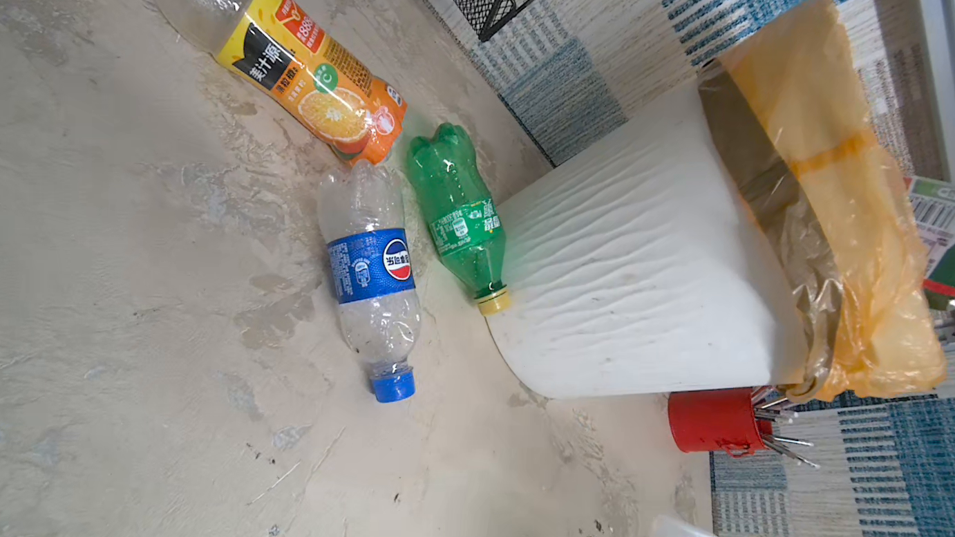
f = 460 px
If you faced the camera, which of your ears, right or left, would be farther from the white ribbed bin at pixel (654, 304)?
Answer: right
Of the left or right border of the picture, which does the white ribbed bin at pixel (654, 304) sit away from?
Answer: left
